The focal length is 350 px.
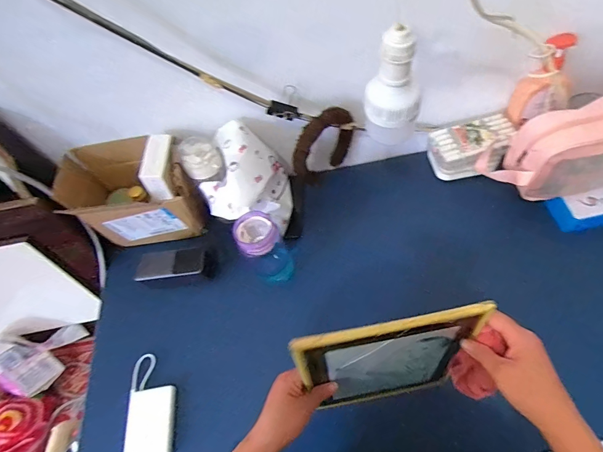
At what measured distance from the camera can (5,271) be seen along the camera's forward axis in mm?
835

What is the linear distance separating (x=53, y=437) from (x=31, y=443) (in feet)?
0.267

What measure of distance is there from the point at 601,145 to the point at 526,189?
0.430 feet

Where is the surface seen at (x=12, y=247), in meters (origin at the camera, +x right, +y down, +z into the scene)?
(-0.575, 0.043, 0.772)

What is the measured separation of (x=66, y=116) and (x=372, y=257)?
37.29 inches

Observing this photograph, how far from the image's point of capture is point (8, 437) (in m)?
0.897

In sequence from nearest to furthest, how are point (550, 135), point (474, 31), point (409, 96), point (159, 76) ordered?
1. point (409, 96)
2. point (550, 135)
3. point (474, 31)
4. point (159, 76)

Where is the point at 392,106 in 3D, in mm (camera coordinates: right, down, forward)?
(109, -141, 402)

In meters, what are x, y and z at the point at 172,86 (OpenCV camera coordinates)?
(-0.431, -0.477, 1.251)

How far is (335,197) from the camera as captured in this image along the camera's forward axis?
0.810 meters

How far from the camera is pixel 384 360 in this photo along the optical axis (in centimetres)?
41.3

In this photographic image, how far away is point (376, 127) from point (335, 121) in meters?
0.230

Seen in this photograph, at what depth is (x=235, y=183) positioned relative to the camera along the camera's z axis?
0.621 meters

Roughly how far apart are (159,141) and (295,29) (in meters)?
0.342

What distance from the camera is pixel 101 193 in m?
0.794

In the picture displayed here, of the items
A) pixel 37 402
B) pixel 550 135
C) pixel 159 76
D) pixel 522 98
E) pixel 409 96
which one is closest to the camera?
pixel 409 96

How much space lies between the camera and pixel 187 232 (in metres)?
0.792

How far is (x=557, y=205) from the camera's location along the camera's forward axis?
2.124ft

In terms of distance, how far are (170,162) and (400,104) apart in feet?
1.465

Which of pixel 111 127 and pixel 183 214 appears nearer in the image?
pixel 183 214

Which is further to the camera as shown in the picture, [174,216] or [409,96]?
[174,216]

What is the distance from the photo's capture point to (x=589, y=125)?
1.712 feet

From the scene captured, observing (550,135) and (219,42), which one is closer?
(550,135)
